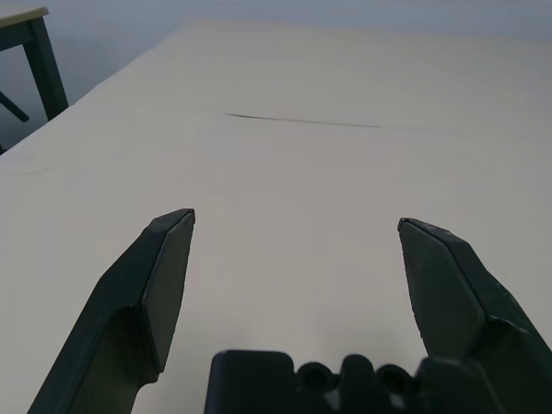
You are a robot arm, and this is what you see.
the surface at (36, 309) distance from lens: 186 mm
larger camera distance the surface at (76, 383) or the surface at (198, 394): the surface at (198, 394)
real distance the surface at (76, 383) to the surface at (192, 104): 391 mm
the surface at (198, 394) distance from the surface at (279, 377): 110 mm
nearest to cam (the surface at (192, 104)|the surface at (499, 35)): the surface at (192, 104)
lens-to-surface at (469, 5) distance: 736 mm
measured distance the surface at (469, 5) to the surface at (36, 309): 883 mm
the surface at (279, 377) distance from viewpoint: 61 mm
